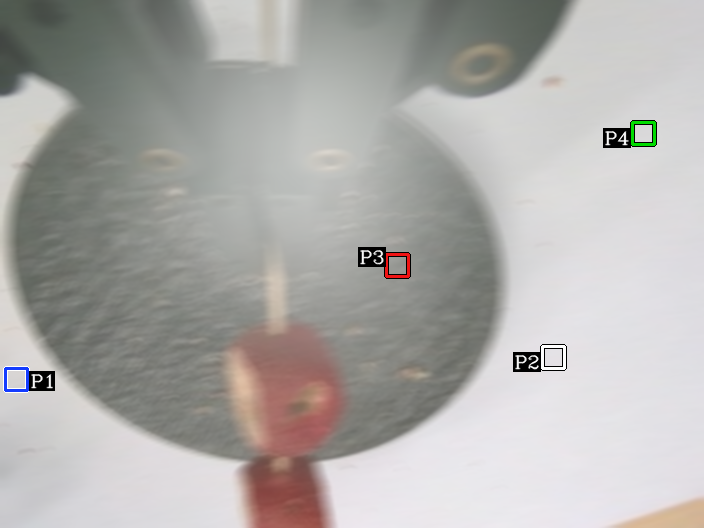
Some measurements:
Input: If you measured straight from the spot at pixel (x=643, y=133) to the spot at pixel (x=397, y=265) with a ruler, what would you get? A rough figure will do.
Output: 11 cm
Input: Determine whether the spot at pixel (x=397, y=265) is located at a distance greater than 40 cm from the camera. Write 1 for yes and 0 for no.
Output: 0
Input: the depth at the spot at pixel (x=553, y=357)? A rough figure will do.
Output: 25 cm
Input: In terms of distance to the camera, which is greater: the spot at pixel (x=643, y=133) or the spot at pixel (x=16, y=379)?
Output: the spot at pixel (x=16, y=379)
